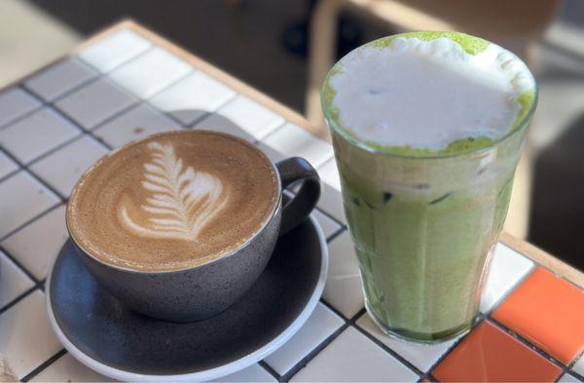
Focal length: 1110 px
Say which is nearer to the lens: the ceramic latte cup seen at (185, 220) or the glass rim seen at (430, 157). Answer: the glass rim
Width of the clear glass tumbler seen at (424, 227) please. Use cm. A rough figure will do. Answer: 8 centimetres
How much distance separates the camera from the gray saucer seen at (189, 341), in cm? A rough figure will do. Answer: 55 centimetres
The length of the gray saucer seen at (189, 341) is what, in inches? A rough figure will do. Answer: 5 inches
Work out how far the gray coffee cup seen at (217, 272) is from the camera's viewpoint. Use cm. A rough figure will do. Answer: 52 centimetres
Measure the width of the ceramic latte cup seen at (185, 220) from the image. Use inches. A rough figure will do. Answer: 4 inches
